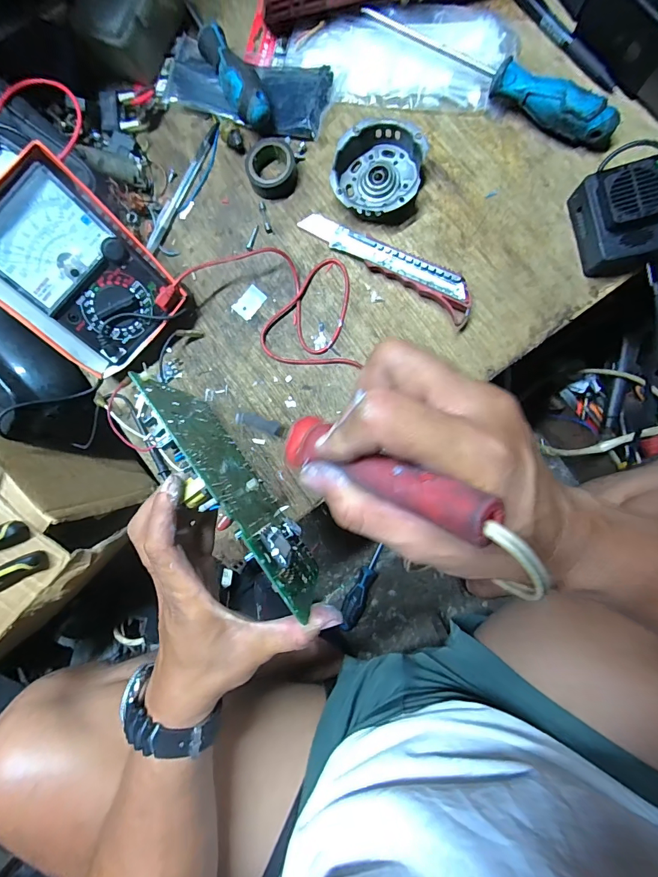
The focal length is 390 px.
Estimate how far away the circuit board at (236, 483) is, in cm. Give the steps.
Opposite edges: (130, 373), (306, 623)
Actual size across the line of sight ≈ 24.8 cm
Size in pixels = sqrt((306 - 130)^2 + (623 - 373)^2) = 306 px
Depth = focal length * actual size / size in pixels = 390 * 24.8 / 306 = 31.6 cm
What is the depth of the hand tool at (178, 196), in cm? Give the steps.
Opposite edges: (219, 128), (146, 248)
Actual size across the line of sight ≈ 14.8 cm
Size in pixels = sqrt((219 - 146)^2 + (248 - 128)^2) = 140 px
Depth = focal length * actual size / size in pixels = 390 * 14.8 / 140 = 41.2 cm
